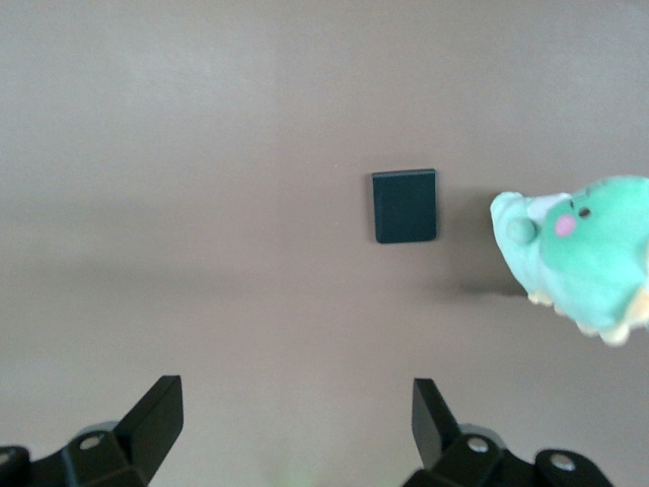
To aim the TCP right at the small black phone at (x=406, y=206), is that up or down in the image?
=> up
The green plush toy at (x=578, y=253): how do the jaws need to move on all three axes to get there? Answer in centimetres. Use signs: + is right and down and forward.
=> [20.8, -3.7, 14.2]
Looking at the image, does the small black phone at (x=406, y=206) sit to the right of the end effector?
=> Yes
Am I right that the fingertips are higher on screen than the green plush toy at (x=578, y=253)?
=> No
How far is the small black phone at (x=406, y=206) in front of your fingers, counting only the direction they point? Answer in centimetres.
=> 30.3
